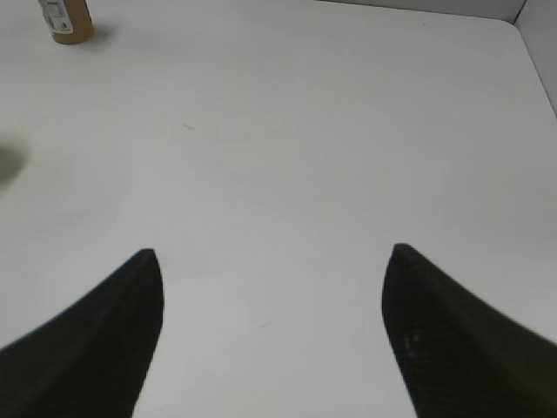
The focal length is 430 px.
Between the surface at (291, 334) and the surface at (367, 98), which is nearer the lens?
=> The surface at (291, 334)
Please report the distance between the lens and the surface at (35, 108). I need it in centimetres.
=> 45.0 cm
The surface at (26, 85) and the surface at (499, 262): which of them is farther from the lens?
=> The surface at (26, 85)
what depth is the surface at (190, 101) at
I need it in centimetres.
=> 46.5 cm
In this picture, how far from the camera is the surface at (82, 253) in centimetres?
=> 35.0 cm
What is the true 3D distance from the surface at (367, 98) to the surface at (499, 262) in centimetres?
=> 21.9 cm
